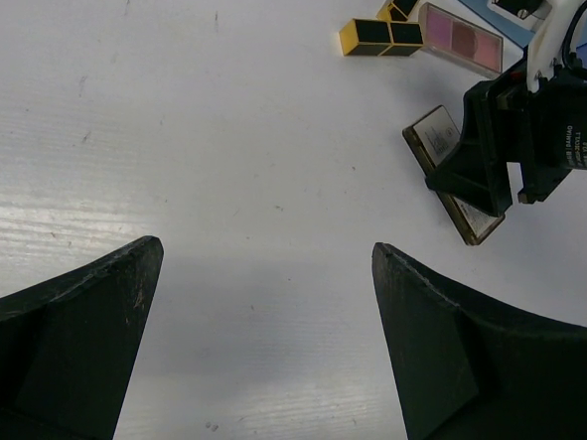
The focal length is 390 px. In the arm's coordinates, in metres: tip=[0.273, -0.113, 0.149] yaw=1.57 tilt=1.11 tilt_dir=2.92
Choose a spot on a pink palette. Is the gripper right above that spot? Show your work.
Pink palette: pixel (461, 36)
Where the gripper would land: (194, 260)
Error right in the picture: about 0.254 m
Error up in the picture: about 0.228 m
Picture right, in the arm's axes = (cos(yaw), sin(yaw)) = (cos(1.57), sin(1.57)) = (0.001, 1.000)
Picture up, in the arm's axes = (-sin(yaw), cos(yaw)) = (-1.000, 0.001)
Move = error right * picture right + error up * picture up = 0.254 * (0.001, 1.000) + 0.228 * (-1.000, 0.001) = (-0.228, 0.254) m
New position = tip + move = (0.273, -0.113) + (-0.228, 0.254) = (0.045, 0.141) m
Distance to move = sqrt((-0.228)^2 + 0.254^2) = 0.341 m
Lined up (within 0.02 m)? 0.341 >= 0.02, so no
